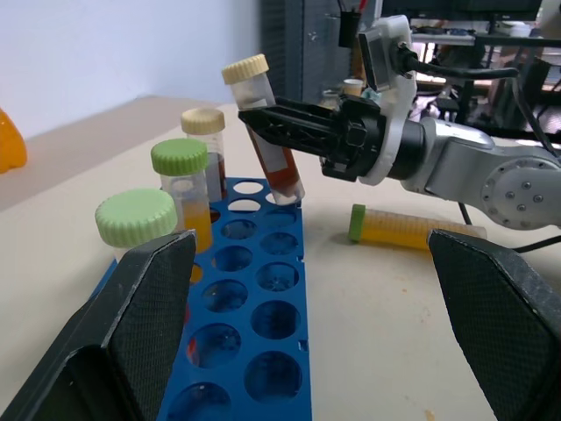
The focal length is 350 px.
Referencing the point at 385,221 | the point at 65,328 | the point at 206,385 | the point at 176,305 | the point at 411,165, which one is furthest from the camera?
the point at 385,221

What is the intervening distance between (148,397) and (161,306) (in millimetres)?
18

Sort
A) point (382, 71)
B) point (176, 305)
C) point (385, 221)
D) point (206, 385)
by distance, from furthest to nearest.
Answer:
point (385, 221), point (382, 71), point (206, 385), point (176, 305)

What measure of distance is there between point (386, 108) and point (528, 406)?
0.723 feet

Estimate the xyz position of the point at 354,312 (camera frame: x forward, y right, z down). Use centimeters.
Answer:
(24.7, 5.4, 7.1)

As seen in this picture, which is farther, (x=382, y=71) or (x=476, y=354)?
(x=382, y=71)

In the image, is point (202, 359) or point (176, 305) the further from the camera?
point (202, 359)

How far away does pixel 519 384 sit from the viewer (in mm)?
65

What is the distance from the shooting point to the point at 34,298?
263mm

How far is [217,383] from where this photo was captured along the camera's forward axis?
16.2 cm

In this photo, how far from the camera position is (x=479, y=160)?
10.03 inches

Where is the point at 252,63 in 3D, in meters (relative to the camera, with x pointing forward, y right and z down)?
(0.235, -0.019, -0.103)

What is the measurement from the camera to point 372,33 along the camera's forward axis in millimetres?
227

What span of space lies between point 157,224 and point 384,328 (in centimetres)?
16.5

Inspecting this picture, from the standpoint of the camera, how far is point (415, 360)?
0.700 ft

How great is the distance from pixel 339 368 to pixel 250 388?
6.8 centimetres

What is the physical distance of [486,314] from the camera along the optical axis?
0.244 feet

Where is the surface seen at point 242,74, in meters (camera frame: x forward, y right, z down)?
(0.237, -0.026, -0.095)

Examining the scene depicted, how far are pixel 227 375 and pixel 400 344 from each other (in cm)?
12.0

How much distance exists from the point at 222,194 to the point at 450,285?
0.796 feet

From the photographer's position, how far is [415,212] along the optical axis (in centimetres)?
35.9

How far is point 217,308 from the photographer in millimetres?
218
